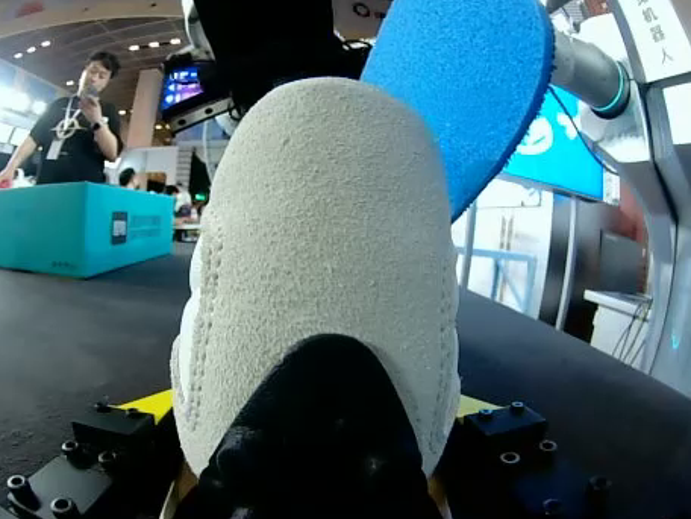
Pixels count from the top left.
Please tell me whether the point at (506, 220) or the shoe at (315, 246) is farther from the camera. It would be the point at (506, 220).
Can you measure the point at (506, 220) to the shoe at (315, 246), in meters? The distance is about 3.998 m.
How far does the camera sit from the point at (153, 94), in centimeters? 538.6 cm or so.
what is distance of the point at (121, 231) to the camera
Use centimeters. 44.7 cm.
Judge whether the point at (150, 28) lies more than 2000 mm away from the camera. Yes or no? yes
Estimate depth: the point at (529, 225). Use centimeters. The depth is 312.1 cm.
